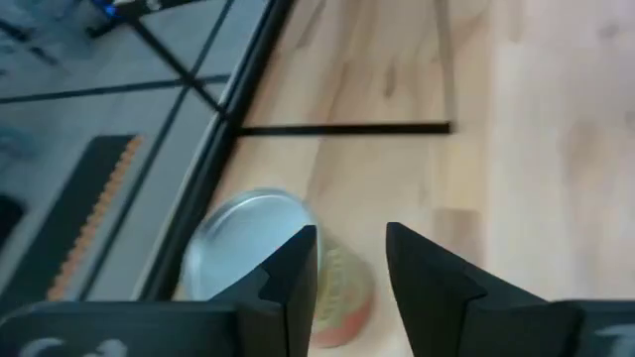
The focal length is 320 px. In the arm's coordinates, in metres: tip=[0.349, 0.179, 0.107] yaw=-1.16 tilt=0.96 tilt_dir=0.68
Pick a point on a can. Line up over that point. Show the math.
Can: pixel (252, 224)
Where the gripper would land: (404, 304)
Offset right in the image ≈ -0.050 m
Offset up in the image ≈ 0.021 m
Image right, in the arm's axes = (cos(yaw), sin(yaw)) = (cos(-1.16), sin(-1.16)) = (0.399, -0.917)
Image up, in the arm's axes = (-sin(yaw), cos(yaw)) = (0.917, 0.399)
Move = offset right × image right + offset up × image up = -0.050 × (0.399, -0.917) + 0.021 × (0.917, 0.399) = (-0.001, 0.054) m
New position = tip + move = (0.349, 0.179) + (-0.001, 0.054) = (0.348, 0.233) m
Distance to move = √((-0.001)² + 0.054²) = 0.054 m
Lined up before moving (within 0.02 m)? 0.054 ≥ 0.02, so no
